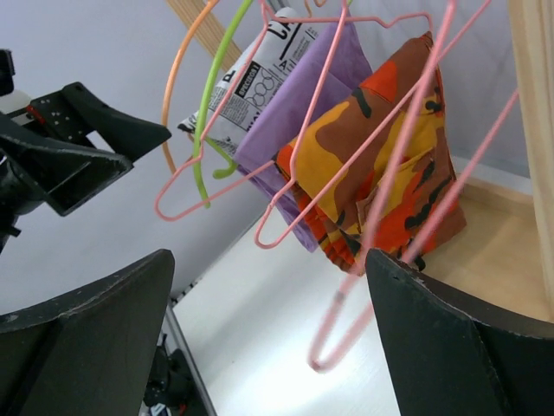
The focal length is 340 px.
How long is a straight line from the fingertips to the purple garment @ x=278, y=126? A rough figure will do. 31 cm
